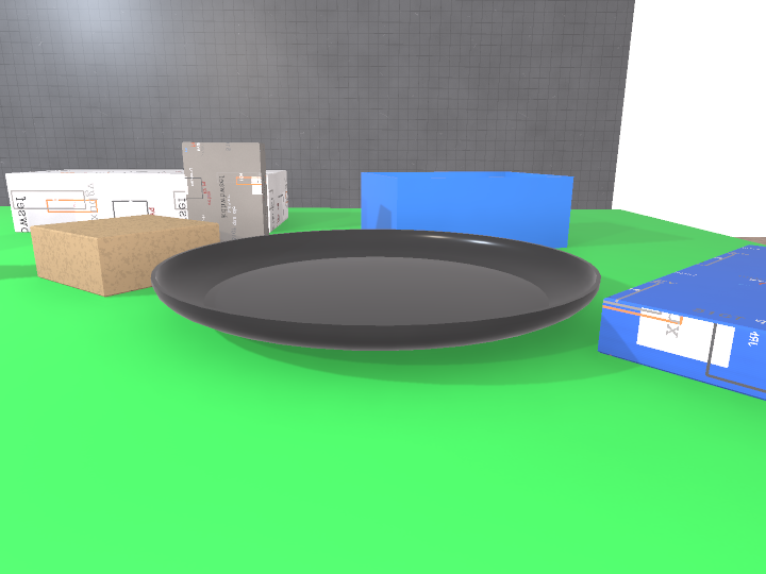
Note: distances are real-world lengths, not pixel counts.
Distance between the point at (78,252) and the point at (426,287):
7.3 inches
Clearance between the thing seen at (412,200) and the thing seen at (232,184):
3.5 inches
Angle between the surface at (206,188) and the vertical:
0 degrees
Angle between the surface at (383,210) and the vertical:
0 degrees
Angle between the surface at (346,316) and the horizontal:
0 degrees
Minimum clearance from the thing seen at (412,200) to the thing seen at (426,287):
0.3 inches
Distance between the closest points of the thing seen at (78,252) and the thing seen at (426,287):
0.4 inches
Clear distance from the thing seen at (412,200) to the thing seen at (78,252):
4.9 inches
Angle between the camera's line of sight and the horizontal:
14 degrees
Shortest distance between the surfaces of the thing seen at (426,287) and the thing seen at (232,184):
0.6 inches
